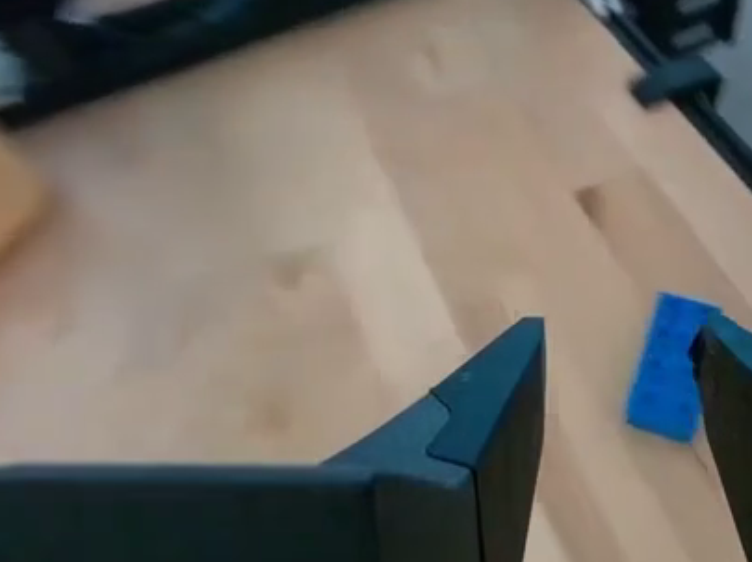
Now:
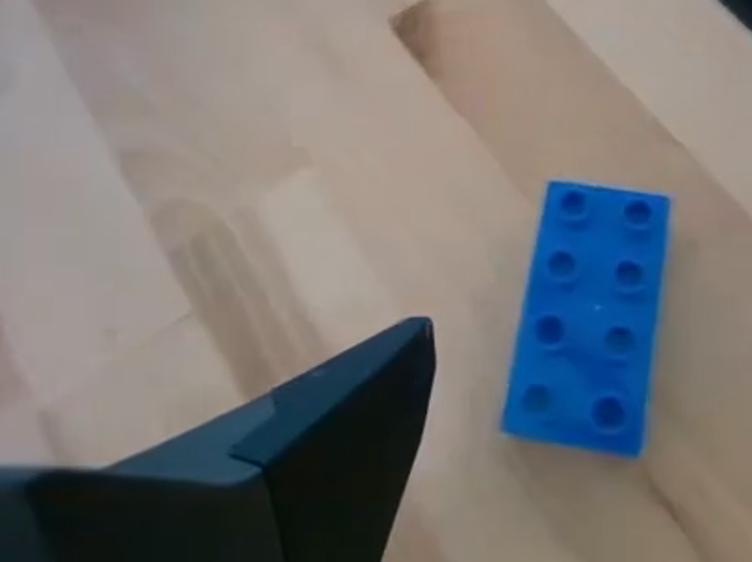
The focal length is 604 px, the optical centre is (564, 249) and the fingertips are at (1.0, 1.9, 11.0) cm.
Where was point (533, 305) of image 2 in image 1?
[649, 351]
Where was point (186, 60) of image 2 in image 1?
[462, 206]
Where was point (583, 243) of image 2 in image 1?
[674, 324]
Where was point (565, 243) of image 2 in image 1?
[665, 323]
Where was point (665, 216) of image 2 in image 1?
[718, 315]
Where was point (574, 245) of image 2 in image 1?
[669, 325]
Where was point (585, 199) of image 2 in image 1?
[677, 303]
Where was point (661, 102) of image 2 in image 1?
[723, 257]
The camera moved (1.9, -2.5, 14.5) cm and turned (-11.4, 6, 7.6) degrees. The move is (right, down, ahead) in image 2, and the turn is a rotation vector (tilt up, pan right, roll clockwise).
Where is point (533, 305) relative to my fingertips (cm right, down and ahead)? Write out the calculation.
Match in image 1: (649, 351)
Lens distortion: small
Without the rotation = (649, 351) rotated by (11.4, -6, -7.6) degrees = (589, 222)
Parallax in y = 222 - 305 = -83 px
Pixels from centre = 222 - 249 = -27 px
Depth = (focal length × move down - pixels from centre × move ahead) / parallax = (604 × (-2.5) - (-27) × 14.5) / (-83) = (-1510 - (-391.5)) / (-83) = -1118.5 / (-83) = 13.5 cm
Right of the camera = (x - centre x) × depth / focal length = (533 - 564) × 13.5 / 604 = -0.7 cm
Down from the camera = (y - centre y) × depth / focal length = (305 - 249) × 13.5 / 604 = 1.3 cm
From the fingertips = (right, down, depth) - fingertips = (-0.7, 1.3, 13.5) - (1.0, 1.9, 11.0) = (-1.7, -0.6, 2.5) cm
If I closed now, would that point be between the fingertips? no
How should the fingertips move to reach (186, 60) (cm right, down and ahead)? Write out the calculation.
Match in image 1: (462, 206)
Lens distortion: small
Without the rotation = (462, 206) rotated by (11.4, -6, -7.6) degrees = (378, 99)
Parallax in x = 378 - 186 = 192 px
Pixels from centre = 378 - 564 = -186 px
Depth = (focal length × move right - pixels from centre × move ahead) / parallax = (604 × 1.9 - (-186) × 14.5) / 192 = (1147.6 - (-2697)) / 192 = 3844.6 / 192 = 20.0 cm
Right of the camera ≈ -12.6 cm
Down from the camera ≈ -6.4 cm
From the fingertips = (right, down, depth) - fingertips = (-12.6, -6.4, 20.0) - (1.0, 1.9, 11.0) = (-13.6, -8.3, 9.0) cm
If I closed now, would that point be between the fingertips? no
